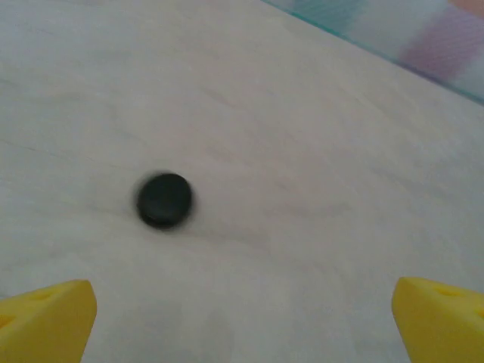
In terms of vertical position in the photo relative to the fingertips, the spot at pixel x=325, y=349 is further down.
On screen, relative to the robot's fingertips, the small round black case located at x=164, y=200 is higher.
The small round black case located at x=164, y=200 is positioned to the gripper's left.
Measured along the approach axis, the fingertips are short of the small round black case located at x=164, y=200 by 141 millimeters.
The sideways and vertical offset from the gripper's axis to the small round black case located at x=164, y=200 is 62 millimeters left and 46 millimeters down.
